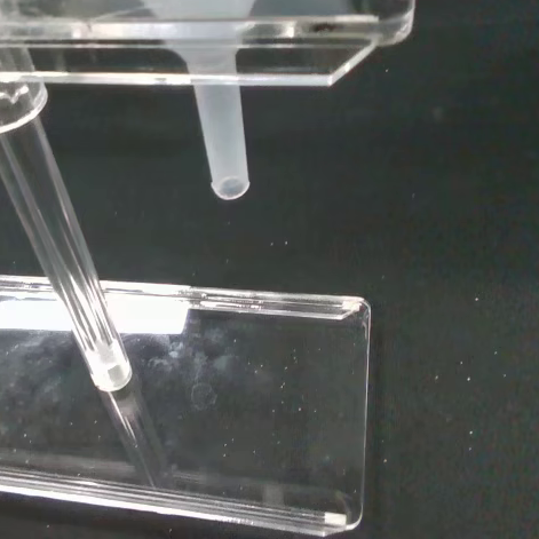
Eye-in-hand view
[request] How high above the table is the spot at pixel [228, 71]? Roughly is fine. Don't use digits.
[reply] Seven inches
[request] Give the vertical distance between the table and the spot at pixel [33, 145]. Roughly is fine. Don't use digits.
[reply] Five inches
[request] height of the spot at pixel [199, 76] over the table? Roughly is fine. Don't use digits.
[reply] Seven inches
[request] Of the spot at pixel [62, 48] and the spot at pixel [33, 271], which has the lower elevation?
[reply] The spot at pixel [33, 271]
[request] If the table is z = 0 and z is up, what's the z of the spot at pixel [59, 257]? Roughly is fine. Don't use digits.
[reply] Three inches
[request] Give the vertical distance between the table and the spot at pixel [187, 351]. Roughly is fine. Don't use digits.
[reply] Zero inches
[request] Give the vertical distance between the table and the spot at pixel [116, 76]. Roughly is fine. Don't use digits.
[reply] Seven inches
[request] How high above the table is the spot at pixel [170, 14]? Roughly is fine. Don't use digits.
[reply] Seven inches
